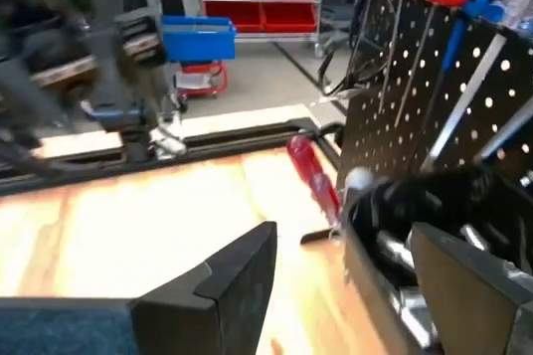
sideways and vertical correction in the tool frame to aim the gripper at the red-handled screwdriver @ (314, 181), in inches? Shift 0.5 inches to the left and 2.3 inches down.
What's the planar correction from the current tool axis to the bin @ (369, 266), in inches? The alignment correction needed for the bin @ (369, 266) in the gripper's frame is 0.6 inches to the right and 1.6 inches down.
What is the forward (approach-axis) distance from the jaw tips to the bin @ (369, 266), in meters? The bin @ (369, 266) is 0.035 meters ahead.
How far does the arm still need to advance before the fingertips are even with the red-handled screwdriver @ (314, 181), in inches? I'd say 7.7 inches.
